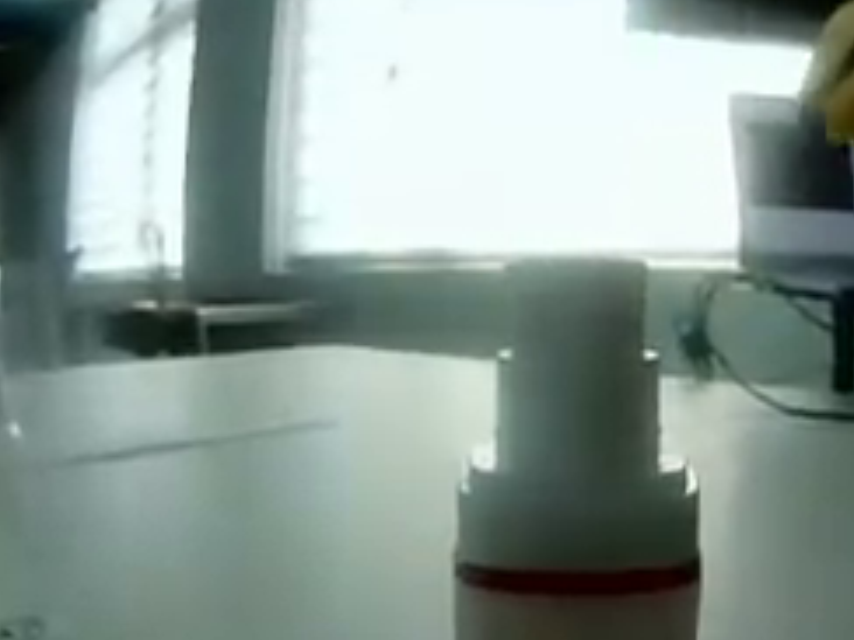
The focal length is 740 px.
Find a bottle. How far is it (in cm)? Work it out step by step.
Pixel: (575, 519)
Opposite edges: (456, 626), (694, 626)
Size in pixels = 694 − 456 = 238 px
True size ≈ 2.7 cm
Distance = focal length × true size ÷ size in pixels = 740 × 2.7 ÷ 238 = 8.4 cm
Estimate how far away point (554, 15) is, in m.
1.568
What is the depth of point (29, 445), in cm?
47.0
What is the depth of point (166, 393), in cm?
72.9
